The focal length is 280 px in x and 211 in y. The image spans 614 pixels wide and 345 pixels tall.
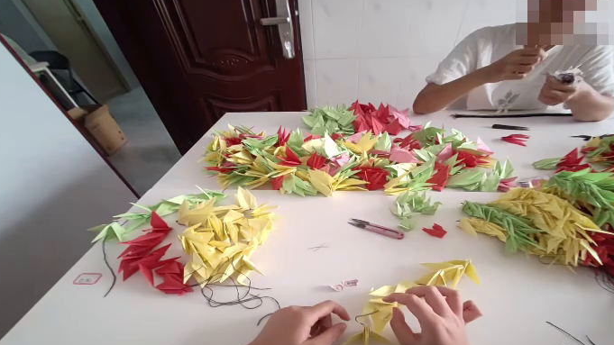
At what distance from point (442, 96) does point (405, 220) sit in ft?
2.211

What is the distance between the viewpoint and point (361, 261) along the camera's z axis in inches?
16.65

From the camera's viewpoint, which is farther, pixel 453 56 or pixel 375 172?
pixel 453 56

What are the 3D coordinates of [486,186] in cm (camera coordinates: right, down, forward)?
(37.5, 4.1, 58.1)

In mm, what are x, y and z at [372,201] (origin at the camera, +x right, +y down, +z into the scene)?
(133, 80, 568)

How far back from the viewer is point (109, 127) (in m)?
2.938

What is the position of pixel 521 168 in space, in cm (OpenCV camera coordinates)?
(51.2, -1.1, 67.3)

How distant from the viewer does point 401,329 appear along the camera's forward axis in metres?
0.277

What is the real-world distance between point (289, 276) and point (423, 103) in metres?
0.903

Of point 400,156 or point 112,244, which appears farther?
point 400,156

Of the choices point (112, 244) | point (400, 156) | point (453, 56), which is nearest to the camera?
point (112, 244)

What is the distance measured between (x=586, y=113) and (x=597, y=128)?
0.080 meters

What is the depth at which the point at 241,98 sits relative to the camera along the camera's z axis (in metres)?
1.981

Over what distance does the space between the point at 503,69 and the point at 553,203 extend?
0.494 m

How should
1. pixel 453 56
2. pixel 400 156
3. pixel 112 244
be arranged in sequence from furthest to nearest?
pixel 453 56
pixel 400 156
pixel 112 244

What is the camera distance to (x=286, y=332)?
27.0 centimetres

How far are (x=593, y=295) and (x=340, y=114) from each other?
32.01 inches

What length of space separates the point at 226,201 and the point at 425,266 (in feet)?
1.395

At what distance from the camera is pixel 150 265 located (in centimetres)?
42.9

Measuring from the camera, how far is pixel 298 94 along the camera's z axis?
6.399ft

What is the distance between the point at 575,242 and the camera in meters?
0.359

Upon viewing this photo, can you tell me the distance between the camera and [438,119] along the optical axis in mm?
1018
